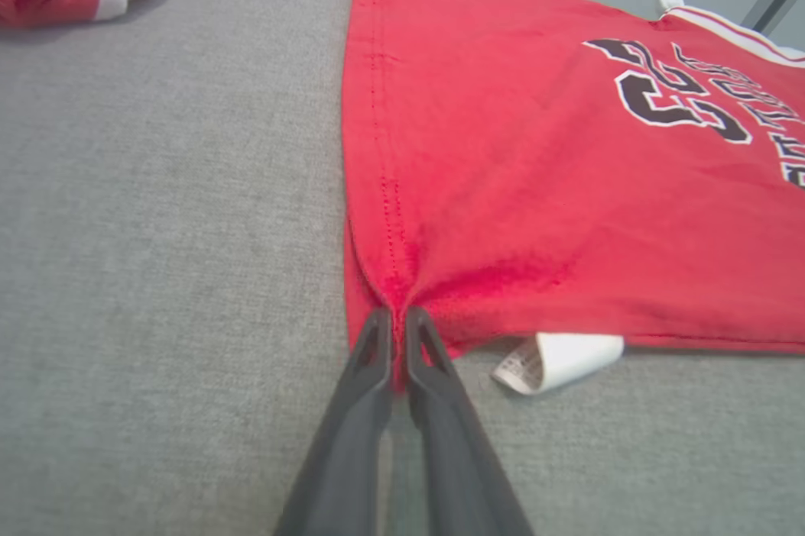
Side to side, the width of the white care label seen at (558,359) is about 15 millimetres.
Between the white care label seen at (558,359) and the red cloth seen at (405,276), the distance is 47 millimetres.
